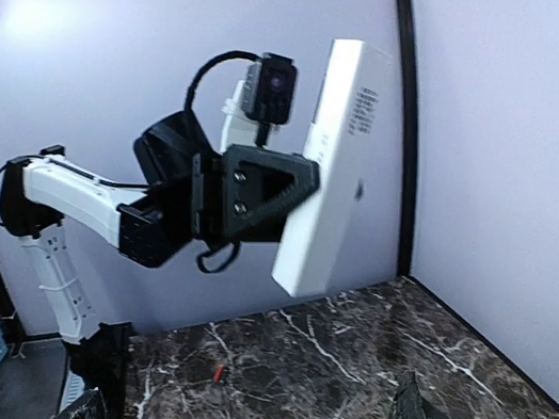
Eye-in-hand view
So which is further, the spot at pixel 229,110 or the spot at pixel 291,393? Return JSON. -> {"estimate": "spot at pixel 291,393"}
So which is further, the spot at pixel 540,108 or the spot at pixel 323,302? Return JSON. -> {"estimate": "spot at pixel 323,302"}
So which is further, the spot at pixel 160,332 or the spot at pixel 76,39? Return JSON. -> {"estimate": "spot at pixel 160,332"}
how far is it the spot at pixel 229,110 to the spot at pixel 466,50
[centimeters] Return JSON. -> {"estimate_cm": 57.9}
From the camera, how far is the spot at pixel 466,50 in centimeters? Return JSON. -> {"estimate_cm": 61.8}
